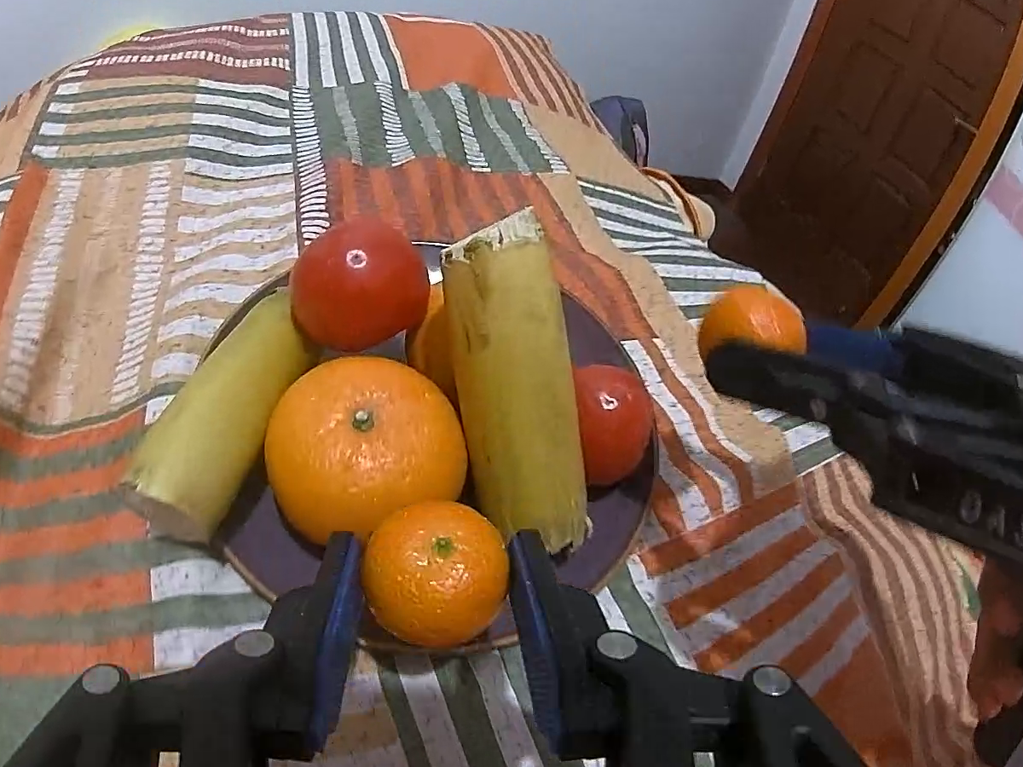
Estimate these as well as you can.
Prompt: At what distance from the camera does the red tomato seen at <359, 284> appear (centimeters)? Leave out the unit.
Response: 17.2

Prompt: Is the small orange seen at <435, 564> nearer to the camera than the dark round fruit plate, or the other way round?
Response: small orange

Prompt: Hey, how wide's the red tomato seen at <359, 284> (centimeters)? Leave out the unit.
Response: 5.0

